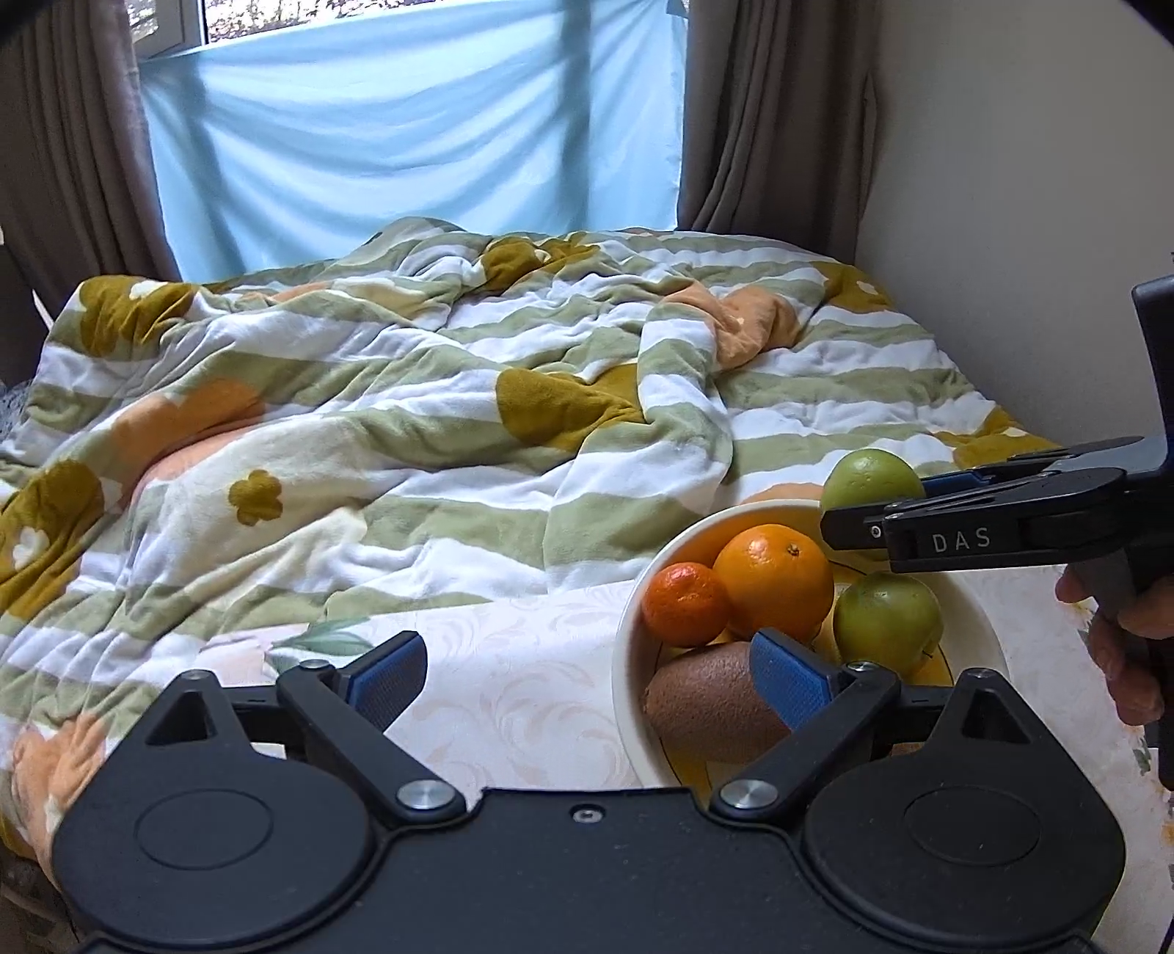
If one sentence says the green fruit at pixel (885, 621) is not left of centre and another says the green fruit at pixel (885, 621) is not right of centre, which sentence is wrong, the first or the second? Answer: the second
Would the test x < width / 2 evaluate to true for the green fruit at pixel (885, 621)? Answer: no
